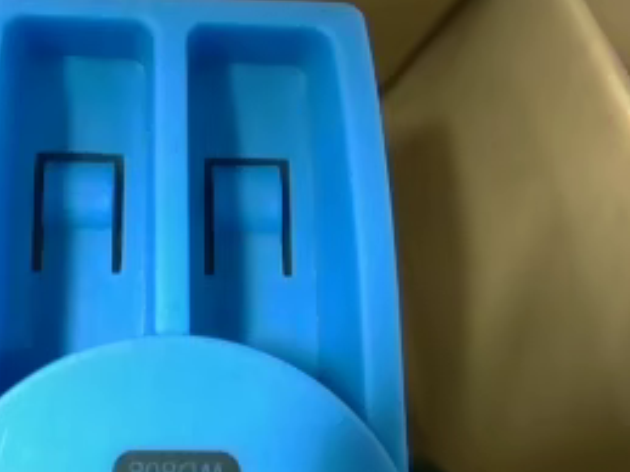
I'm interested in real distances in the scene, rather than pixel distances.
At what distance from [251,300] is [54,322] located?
0.024m

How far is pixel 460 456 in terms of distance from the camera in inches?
7.56

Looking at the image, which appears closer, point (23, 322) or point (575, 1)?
point (23, 322)

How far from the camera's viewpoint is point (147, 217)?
0.315 ft

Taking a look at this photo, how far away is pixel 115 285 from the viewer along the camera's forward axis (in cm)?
9.4

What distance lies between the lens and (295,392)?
0.082 m

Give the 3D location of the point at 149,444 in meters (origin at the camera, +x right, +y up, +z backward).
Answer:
(-0.017, -0.021, -0.077)

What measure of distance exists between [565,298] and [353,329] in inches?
2.94

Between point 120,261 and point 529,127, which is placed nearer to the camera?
point 120,261

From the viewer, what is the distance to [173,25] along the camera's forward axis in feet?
0.324

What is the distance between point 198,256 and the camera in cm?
9.7

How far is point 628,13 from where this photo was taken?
29.3 cm

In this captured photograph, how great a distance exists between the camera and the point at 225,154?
4.02 inches

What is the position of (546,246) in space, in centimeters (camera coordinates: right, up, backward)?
(4.2, -0.2, -15.7)

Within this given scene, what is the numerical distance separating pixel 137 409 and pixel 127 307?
1.8cm

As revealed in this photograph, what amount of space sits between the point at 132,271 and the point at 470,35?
0.097m

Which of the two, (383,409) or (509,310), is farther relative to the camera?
(509,310)
